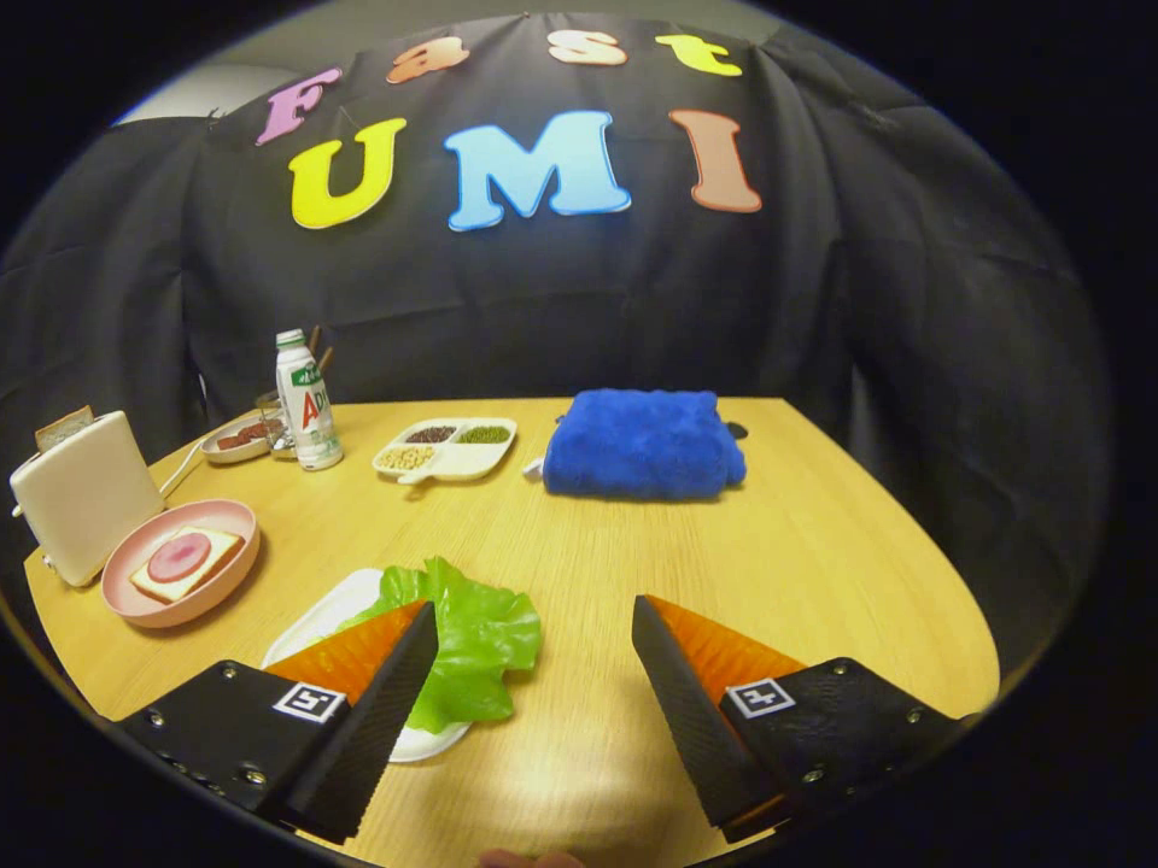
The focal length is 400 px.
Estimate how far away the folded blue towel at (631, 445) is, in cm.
38.7
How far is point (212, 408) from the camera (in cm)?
88.5
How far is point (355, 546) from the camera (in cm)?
31.7
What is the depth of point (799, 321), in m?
0.662
